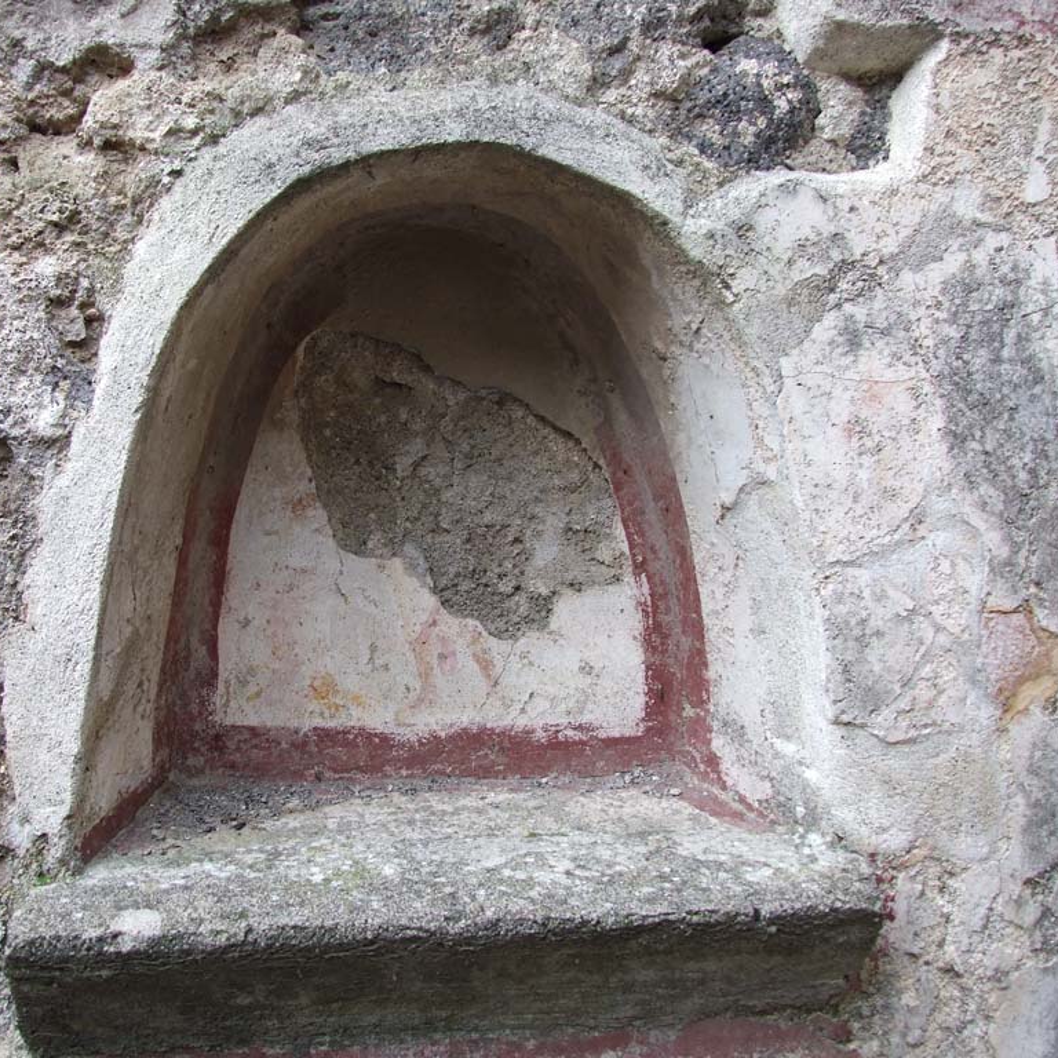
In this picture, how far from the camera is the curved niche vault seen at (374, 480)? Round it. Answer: It's 81 cm away.
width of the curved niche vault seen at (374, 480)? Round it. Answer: My estimate is 54 cm.
